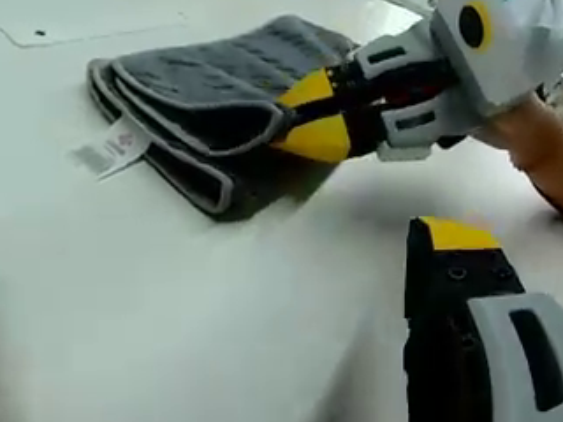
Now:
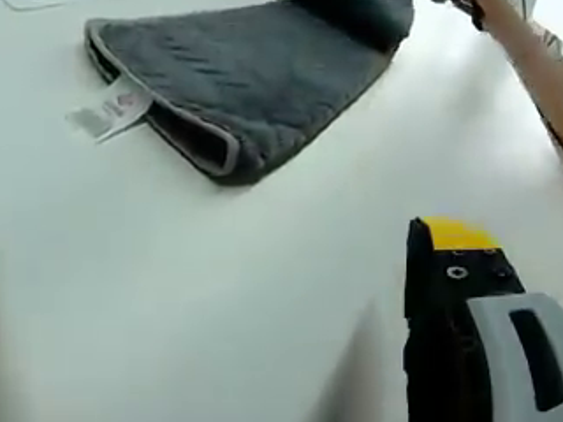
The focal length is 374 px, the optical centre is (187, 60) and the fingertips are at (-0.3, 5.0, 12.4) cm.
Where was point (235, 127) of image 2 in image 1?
[228, 166]
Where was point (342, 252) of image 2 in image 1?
[332, 280]
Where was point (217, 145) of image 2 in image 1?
[211, 184]
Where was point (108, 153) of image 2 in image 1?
[108, 190]
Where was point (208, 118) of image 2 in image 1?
[203, 158]
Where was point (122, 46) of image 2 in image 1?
[123, 85]
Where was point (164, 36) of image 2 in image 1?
[163, 76]
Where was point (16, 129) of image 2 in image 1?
[21, 164]
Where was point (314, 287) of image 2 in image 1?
[305, 312]
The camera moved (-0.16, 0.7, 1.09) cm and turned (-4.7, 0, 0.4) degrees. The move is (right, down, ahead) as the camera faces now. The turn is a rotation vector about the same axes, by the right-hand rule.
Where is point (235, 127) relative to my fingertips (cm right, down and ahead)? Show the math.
Same point in image 1: (228, 166)
Lens distortion: small
With the camera's turn undone = (228, 166) rotated by (4.7, 0, -0.4) degrees = (228, 133)
Shift in x = 228 - 235 = -7 px, too small to triangulate
Depth ~ 20.3 cm
Right of the camera = (x - centre x) * depth / focal length = (235 - 187) * 20.3 / 374 = 2.6 cm
Down from the camera = (y - centre y) * depth / focal length = (127 - 60) * 20.3 / 374 = 3.6 cm
From the fingertips = (right, down, depth) - fingertips = (2.6, 3.6, 20.3) - (-0.3, 5.0, 12.4) = (2.9, -1.4, 7.9) cm
Between the fingers? no
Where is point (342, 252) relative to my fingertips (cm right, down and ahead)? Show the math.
Same point in image 1: (332, 280)
Lens distortion: too large to triangulate
Depth ~ 15.3 cm
Right of the camera ~ 7.5 cm
Down from the camera ~ 9.3 cm
From the fingertips = (right, down, depth) - fingertips = (7.5, 9.3, 15.3) - (-0.3, 5.0, 12.4) = (7.8, 4.3, 2.9) cm
Between the fingers? no
